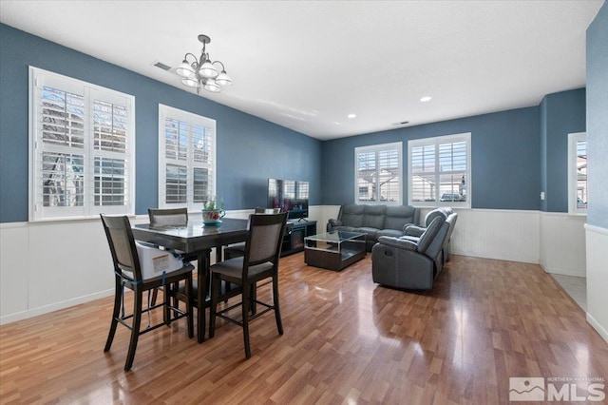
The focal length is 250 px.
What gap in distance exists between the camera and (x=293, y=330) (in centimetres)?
225

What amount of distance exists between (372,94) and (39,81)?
13.1ft

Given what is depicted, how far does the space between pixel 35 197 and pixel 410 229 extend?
4797 mm

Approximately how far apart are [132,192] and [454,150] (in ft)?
18.7

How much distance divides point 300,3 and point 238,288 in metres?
2.45

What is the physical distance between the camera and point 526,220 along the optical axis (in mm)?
4539

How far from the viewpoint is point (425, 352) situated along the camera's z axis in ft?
6.31

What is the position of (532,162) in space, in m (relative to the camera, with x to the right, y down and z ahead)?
(4.07, -0.72, 4.52)

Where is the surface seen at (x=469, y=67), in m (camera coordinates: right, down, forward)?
(2.02, -1.65, 3.09)

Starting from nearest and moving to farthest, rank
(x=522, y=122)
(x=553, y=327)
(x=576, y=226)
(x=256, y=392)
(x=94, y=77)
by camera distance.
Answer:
(x=256, y=392) < (x=553, y=327) < (x=94, y=77) < (x=576, y=226) < (x=522, y=122)

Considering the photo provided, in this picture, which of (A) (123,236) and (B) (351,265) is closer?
(A) (123,236)

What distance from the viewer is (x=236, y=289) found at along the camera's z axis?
219 cm

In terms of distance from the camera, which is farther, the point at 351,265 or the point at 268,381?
the point at 351,265

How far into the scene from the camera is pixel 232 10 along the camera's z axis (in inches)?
85.6

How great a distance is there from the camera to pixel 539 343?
2.03 m

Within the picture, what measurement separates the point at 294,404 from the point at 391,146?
5.57m

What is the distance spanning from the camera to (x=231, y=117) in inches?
178

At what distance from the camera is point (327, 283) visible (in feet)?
11.3

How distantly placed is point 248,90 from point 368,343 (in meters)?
3.59

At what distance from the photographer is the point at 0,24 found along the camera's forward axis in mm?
2332

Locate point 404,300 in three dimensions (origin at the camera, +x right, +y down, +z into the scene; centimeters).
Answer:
(114, 112, 290)

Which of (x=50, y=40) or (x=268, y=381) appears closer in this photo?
(x=268, y=381)

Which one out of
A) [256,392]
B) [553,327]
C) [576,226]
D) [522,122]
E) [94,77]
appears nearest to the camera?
[256,392]
